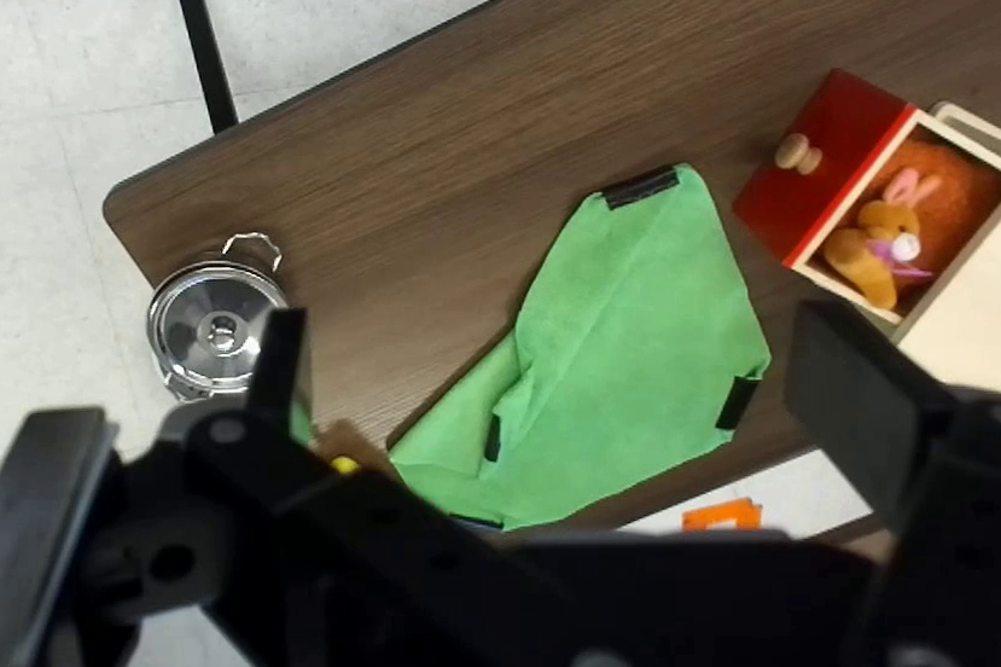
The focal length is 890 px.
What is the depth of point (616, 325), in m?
0.697
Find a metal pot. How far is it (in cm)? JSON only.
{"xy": [214, 303], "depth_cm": 61.2}
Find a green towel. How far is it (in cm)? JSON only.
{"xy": [594, 392], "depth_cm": 72.3}
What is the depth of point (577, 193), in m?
0.637
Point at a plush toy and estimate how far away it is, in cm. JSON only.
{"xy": [868, 249], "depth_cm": 55.5}
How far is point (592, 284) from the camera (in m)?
0.679
